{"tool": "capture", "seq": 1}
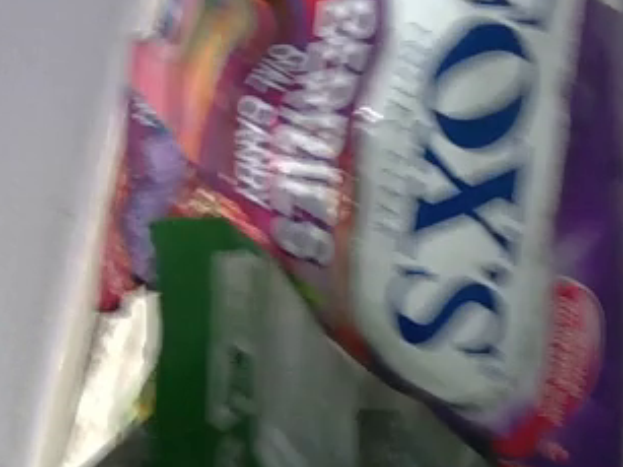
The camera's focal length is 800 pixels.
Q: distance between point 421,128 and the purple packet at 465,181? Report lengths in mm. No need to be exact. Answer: 12 millimeters
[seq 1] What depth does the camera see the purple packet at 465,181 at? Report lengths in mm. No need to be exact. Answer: 138 millimeters
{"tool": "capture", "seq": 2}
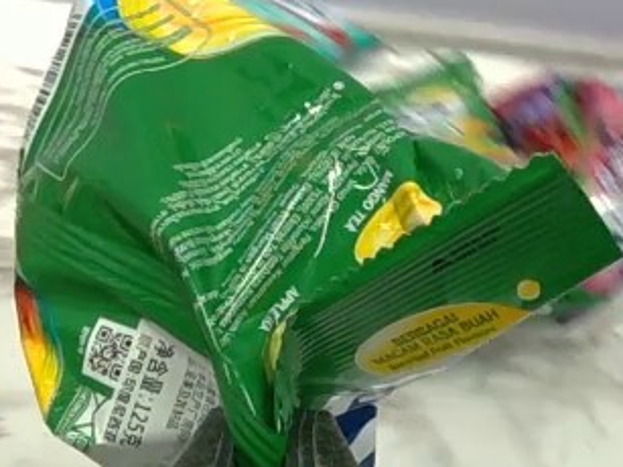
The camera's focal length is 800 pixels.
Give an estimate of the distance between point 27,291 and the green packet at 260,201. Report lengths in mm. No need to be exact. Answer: 55 millimeters
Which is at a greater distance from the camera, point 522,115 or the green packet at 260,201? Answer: Point 522,115
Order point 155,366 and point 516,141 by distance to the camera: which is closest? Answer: Point 155,366
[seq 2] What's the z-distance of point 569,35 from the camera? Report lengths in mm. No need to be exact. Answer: 600 millimeters
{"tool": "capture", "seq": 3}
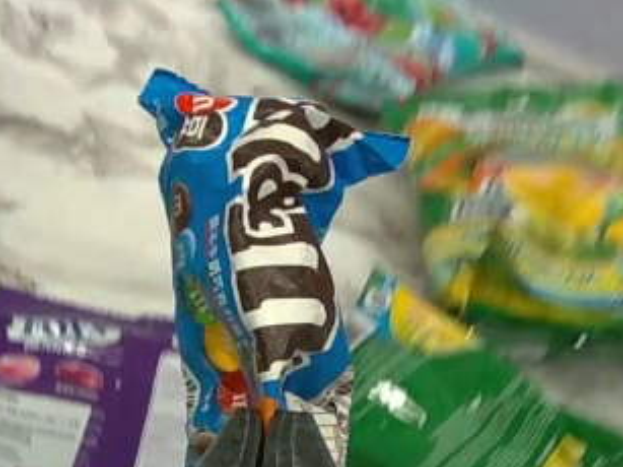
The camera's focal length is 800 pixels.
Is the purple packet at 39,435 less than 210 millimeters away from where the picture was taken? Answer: No
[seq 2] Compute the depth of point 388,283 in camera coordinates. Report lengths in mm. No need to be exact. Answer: 120 millimeters
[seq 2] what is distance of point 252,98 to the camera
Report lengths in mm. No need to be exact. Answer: 153 millimeters
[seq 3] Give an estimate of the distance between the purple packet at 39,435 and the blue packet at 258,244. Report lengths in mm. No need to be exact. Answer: 160 millimeters
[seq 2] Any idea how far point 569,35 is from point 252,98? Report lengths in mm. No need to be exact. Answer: 503 millimeters
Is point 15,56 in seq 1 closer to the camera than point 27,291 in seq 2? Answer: No
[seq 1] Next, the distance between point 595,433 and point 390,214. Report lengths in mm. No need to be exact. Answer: 57 millimeters
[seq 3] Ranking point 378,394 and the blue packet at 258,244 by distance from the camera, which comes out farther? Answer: Point 378,394
